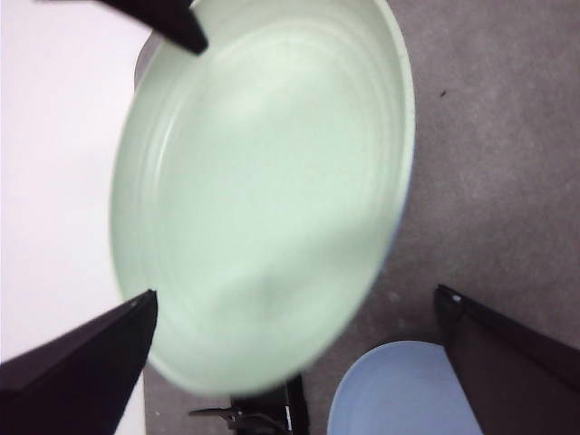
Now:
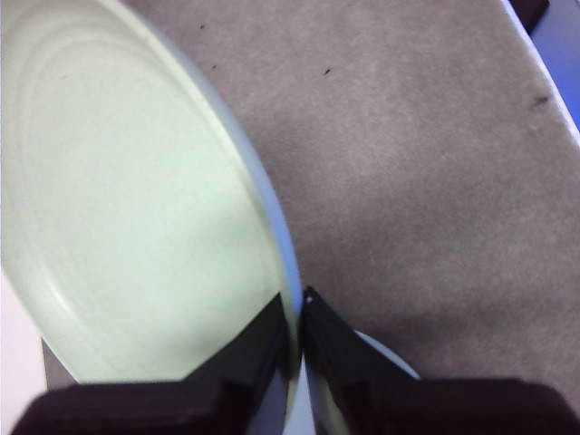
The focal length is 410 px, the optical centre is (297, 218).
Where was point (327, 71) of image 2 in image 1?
[443, 93]
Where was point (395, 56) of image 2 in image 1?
[519, 82]
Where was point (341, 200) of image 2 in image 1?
[447, 221]
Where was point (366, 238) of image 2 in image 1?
[472, 262]
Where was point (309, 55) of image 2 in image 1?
[425, 78]
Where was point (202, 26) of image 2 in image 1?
hidden
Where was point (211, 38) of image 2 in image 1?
hidden
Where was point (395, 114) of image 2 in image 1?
[515, 139]
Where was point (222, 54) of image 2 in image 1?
hidden
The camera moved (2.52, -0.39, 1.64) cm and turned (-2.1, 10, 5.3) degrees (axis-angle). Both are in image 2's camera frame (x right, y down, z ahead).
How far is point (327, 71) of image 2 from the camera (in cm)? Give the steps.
In image 1: (443, 93)
Lens distortion: small
With the camera's turn undone = (443, 93) rotated by (2.1, -10, -5.3) degrees = (355, 73)
Parallax in x = 355 - 327 = 28 px
Pixels from centre = 355 - 297 = 58 px
Depth = (focal length * move right - pixels from centre * move ahead) / parallax = (410 * 2.52 - 58 * 1.64) / 28 = (1033.2 - 95.12) / 28 = 938.08 / 28 = 33.5 cm
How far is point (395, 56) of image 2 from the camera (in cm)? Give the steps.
In image 1: (519, 82)
Lens distortion: small
With the camera's turn undone = (519, 82) rotated by (2.1, -10, -5.3) degrees = (423, 60)
Parallax in x = 423 - 395 = 28 px
Pixels from centre = 423 - 297 = 126 px
Depth = (focal length * move right - pixels from centre * move ahead) / parallax = (410 * 2.52 - 126 * 1.64) / 28 = (1033.2 - 206.64) / 28 = 826.56 / 28 = 29.5 cm
